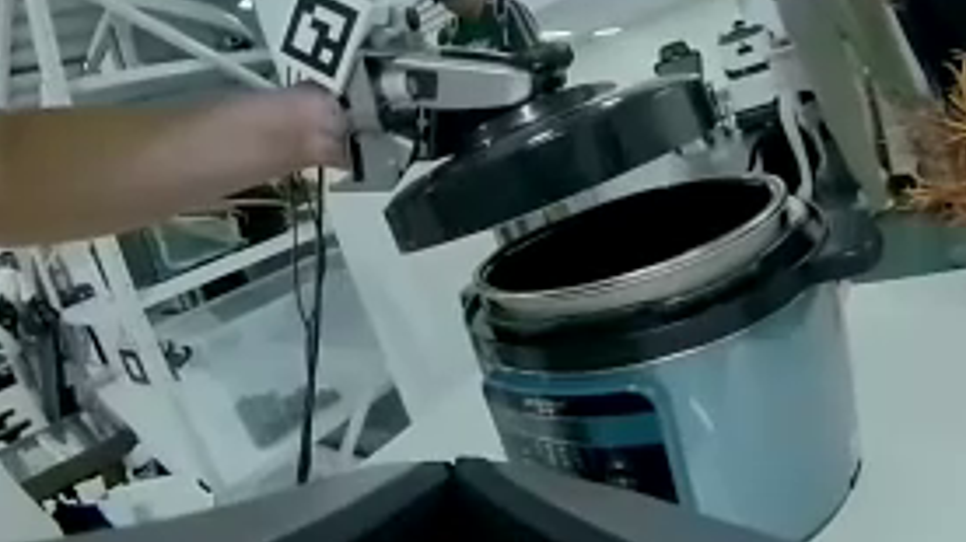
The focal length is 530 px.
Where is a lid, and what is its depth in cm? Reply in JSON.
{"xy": [565, 145], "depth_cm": 26.3}
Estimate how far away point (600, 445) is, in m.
0.252
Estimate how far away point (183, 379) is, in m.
1.012
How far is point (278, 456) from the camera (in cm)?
104.7
